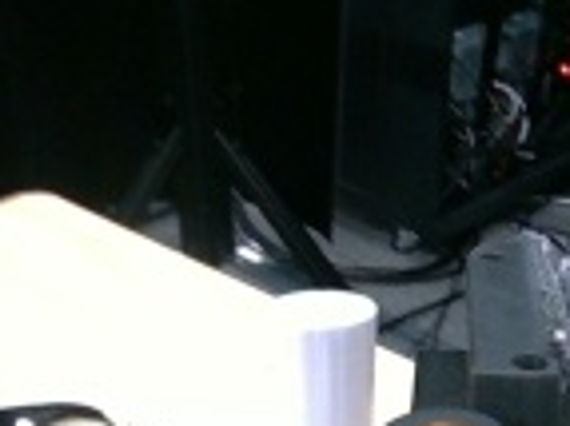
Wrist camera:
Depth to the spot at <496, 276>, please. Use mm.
101 millimetres.
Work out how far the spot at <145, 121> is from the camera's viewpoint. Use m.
1.674 metres.
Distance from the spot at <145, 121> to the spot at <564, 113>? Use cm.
94.5 centimetres.
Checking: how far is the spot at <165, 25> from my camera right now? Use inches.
58.8 inches.
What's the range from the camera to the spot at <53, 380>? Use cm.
55.6 centimetres.
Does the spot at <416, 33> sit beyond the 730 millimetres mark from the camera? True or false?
True.
